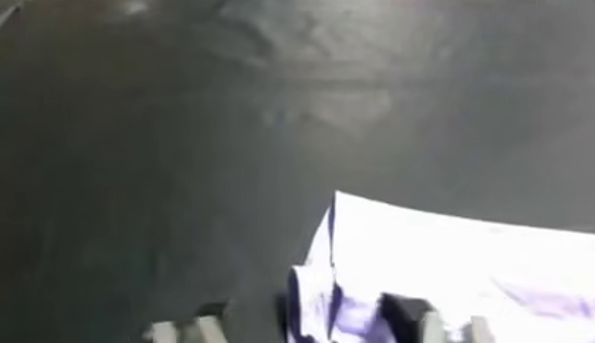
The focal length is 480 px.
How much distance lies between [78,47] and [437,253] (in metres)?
0.362

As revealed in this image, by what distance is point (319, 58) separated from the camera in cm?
44.0

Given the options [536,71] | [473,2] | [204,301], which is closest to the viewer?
[204,301]

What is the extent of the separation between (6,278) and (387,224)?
207 millimetres

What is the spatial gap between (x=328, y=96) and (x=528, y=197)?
0.547 ft

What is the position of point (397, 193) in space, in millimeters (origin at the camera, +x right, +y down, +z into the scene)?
(64, 14, 308)

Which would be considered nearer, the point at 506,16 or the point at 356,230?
the point at 356,230

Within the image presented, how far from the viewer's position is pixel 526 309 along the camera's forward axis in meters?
0.251

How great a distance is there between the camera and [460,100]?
1.295ft

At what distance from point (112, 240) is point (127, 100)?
5.72 inches

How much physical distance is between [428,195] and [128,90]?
0.810ft

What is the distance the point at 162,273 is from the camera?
0.255 meters

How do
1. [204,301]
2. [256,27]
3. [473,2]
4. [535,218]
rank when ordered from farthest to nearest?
[473,2] > [256,27] > [535,218] > [204,301]

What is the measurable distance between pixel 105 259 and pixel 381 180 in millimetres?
175

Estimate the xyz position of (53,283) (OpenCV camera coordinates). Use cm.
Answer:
(-12.7, 5.8, 24.7)

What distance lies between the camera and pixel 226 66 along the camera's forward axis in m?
0.421

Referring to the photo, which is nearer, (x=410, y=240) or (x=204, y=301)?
(x=204, y=301)

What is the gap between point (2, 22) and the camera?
1.552 ft

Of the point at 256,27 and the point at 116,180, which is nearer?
the point at 116,180

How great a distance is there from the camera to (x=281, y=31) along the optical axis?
1.559ft

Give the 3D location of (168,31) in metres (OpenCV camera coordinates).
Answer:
(-0.124, -0.133, 0.467)

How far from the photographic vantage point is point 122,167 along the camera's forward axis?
0.319 m

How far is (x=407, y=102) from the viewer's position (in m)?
0.390
